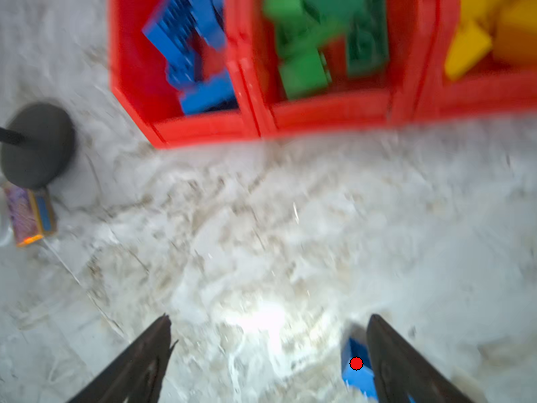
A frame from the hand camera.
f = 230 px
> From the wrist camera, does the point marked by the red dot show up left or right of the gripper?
Right!
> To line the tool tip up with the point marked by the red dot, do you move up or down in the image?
Go down to aim at the point marked by the red dot.
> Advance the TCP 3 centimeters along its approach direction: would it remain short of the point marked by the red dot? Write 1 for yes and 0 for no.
1
